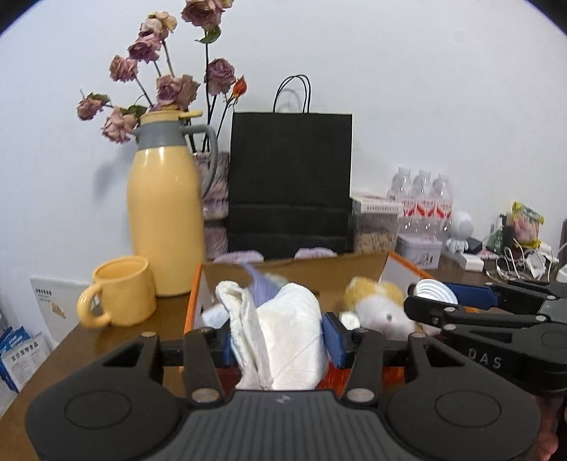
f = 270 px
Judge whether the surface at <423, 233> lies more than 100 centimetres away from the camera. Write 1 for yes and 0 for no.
0
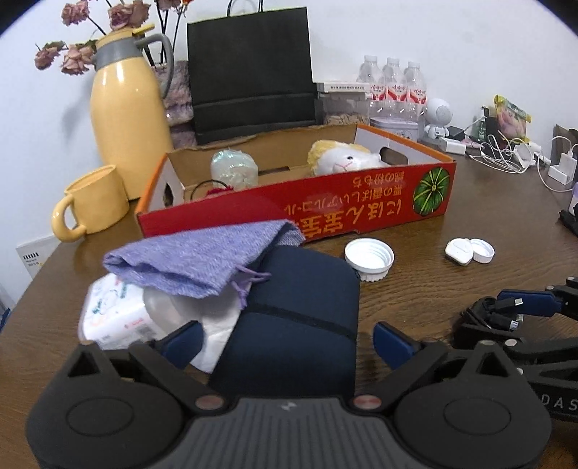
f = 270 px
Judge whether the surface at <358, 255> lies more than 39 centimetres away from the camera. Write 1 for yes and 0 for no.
0
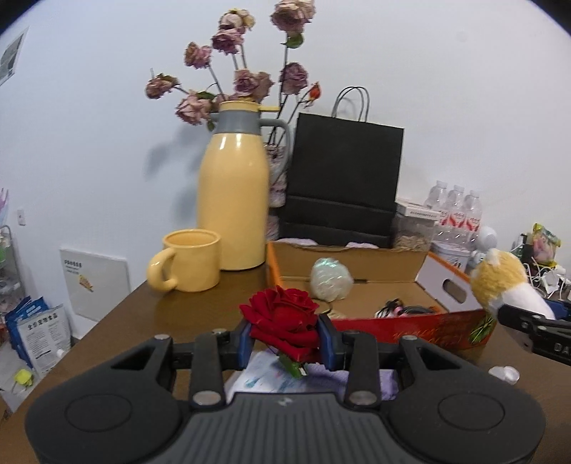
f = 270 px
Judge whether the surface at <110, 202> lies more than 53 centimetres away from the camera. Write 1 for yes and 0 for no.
1
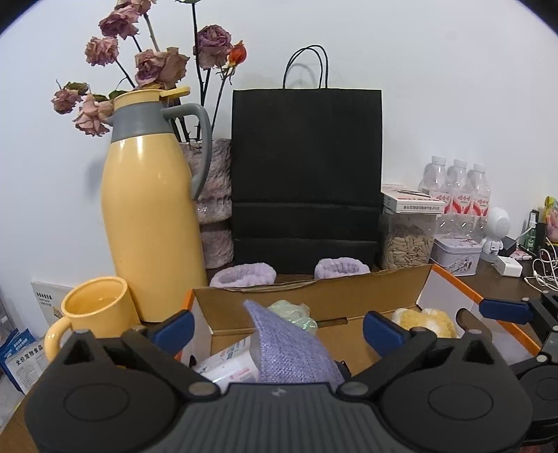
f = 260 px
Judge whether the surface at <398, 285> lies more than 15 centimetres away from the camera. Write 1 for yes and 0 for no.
1
